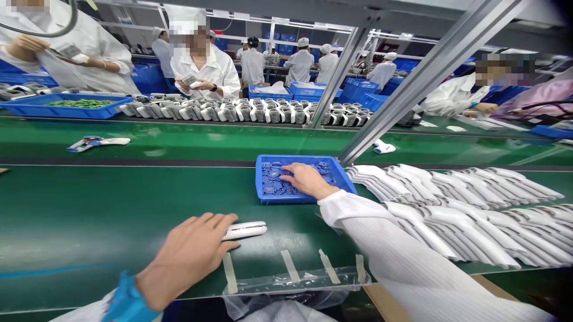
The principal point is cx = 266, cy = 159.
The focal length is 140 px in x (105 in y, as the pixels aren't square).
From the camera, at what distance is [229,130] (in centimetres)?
77.9

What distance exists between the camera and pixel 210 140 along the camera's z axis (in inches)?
54.66

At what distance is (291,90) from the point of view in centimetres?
183.2

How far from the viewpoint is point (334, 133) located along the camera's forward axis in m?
0.858

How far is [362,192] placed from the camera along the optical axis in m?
0.453

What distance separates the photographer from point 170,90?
300.8 centimetres

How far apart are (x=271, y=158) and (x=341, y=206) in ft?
0.858

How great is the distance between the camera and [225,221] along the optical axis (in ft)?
0.778

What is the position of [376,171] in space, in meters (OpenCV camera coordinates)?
(0.344, 0.051, 0.438)

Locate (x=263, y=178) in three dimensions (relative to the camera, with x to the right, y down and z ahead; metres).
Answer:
(-0.012, 0.078, 0.416)

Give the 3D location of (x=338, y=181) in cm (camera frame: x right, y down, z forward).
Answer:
(20.9, 8.9, 40.9)

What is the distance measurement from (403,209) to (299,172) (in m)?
0.274

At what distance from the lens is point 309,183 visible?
0.297 metres

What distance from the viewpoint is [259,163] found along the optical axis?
0.396 metres

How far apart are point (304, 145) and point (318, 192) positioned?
656 millimetres

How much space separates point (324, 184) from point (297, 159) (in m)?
0.191
